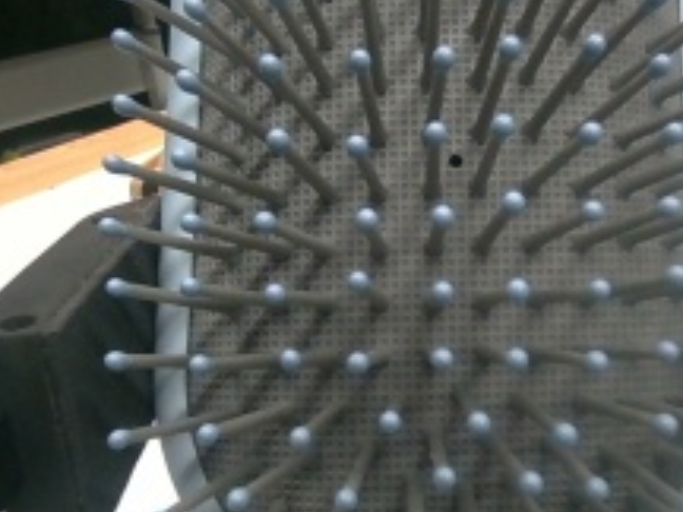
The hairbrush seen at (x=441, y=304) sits 9 centimetres from the camera.
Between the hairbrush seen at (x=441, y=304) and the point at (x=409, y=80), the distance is 3 centimetres.
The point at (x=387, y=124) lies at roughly 9 centimetres from the camera.
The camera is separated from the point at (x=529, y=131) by 9 centimetres.
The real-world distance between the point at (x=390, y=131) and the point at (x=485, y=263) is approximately 2 centimetres.
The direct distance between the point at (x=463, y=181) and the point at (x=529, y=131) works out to 1 centimetre.
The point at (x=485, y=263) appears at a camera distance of 9 centimetres.
